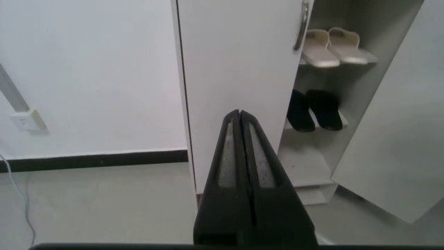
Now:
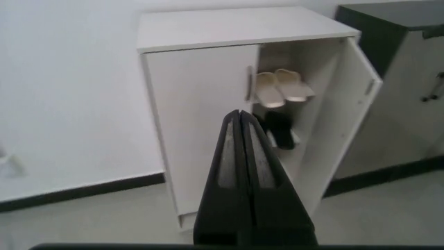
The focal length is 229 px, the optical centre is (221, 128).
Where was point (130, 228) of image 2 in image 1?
[144, 204]
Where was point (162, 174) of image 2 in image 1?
[186, 152]
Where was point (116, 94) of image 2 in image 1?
[143, 50]
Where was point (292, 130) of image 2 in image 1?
[339, 110]
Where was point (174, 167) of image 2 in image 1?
[199, 129]
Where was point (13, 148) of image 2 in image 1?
[37, 103]
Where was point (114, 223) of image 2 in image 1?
[129, 197]
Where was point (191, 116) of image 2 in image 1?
[226, 62]
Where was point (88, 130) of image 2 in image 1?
[111, 91]
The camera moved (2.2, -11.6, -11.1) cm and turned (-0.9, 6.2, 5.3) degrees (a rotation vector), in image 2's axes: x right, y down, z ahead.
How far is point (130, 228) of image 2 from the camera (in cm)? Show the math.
Match in image 1: (144, 204)
Lens distortion: small
Without the rotation = (144, 204) rotated by (0.9, -6.2, -5.3) degrees = (123, 211)
Parallax in y = 211 - 228 = -17 px
Pixels from centre = 211 - 128 = 83 px
Depth = (focal length * move down - pixels from centre * move ahead) / parallax = (229 * (-11.6) - 83 * (-11.1)) / (-17) = (-2656.4 - (-921.3)) / (-17) = -1735.1 / (-17) = 102.1 cm
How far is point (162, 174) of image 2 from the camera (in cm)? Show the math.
Match in image 1: (186, 152)
Lens distortion: small
Without the rotation = (186, 152) rotated by (0.9, -6.2, -5.3) degrees = (163, 153)
Parallax in y = 153 - 174 = -21 px
Pixels from centre = 153 - 128 = 25 px
Depth = (focal length * move down - pixels from centre * move ahead) / parallax = (229 * (-11.6) - 25 * (-11.1)) / (-21) = (-2656.4 - (-277.5)) / (-21) = -2378.9 / (-21) = 113.3 cm
